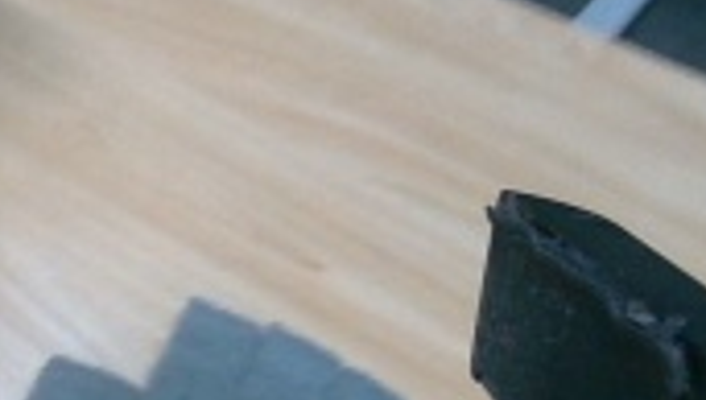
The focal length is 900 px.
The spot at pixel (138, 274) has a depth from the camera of 27.9 centimeters.
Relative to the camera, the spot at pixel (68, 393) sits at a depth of 24.3 centimeters.
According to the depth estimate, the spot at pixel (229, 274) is 28.7 centimeters from the camera.
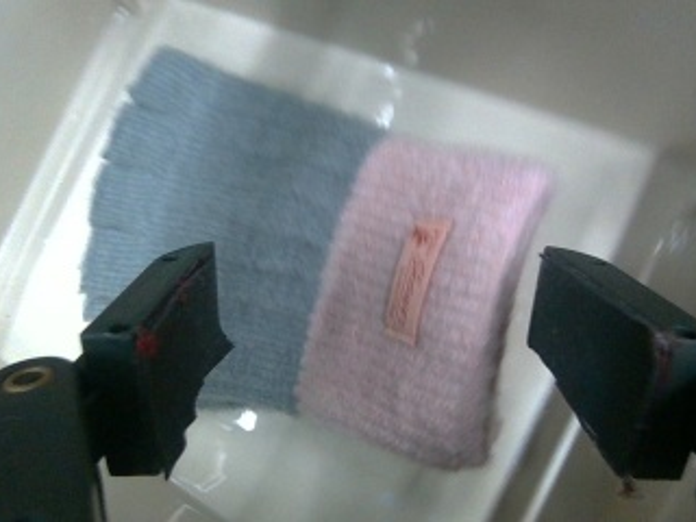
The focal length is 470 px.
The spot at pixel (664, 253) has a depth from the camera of 14.5 centimeters.
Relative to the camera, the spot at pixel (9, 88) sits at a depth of 18.1 centimeters.
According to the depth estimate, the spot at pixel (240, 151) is 15.5 centimeters from the camera.
